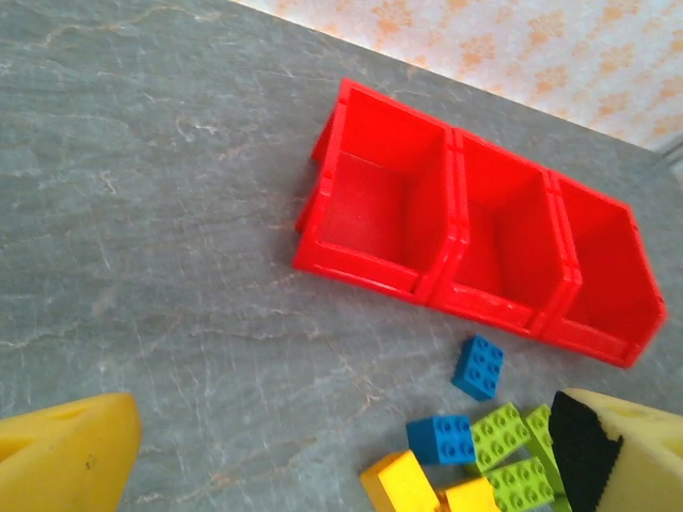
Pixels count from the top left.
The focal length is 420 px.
Q: Is distance camera to the spot at pixel column 372, row 248 smaller than 80 cm?
a) Yes
b) No
A: a
Q: Of the two, the containers seen at column 438, row 268 and the spot at pixel column 574, row 484, which one is farther back?
a) the spot at pixel column 574, row 484
b) the containers seen at column 438, row 268
A: b
Q: Figure out the depth difference between the spot at pixel column 464, row 403 and the closer spot at pixel column 61, row 486
a) 19 cm
b) 29 cm
A: b
Q: Estimate how far from the lens the spot at pixel column 674, row 182 is.
a) 321 cm
b) 74 cm
c) 197 cm
d) 121 cm
A: b
